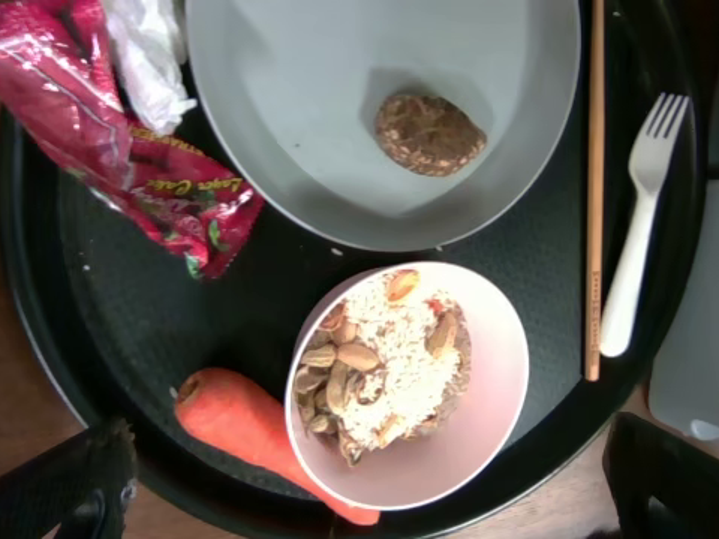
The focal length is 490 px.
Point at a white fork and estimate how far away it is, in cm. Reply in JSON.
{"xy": [650, 156], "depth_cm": 29.0}
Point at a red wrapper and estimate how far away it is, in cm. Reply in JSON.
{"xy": [35, 42], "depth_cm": 15.5}
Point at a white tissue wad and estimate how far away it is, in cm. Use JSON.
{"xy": [155, 104], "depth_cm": 16.6}
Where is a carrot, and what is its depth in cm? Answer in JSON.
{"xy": [228, 412], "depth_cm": 20.9}
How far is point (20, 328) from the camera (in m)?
0.207
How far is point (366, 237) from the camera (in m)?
0.235
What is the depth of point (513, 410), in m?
0.243
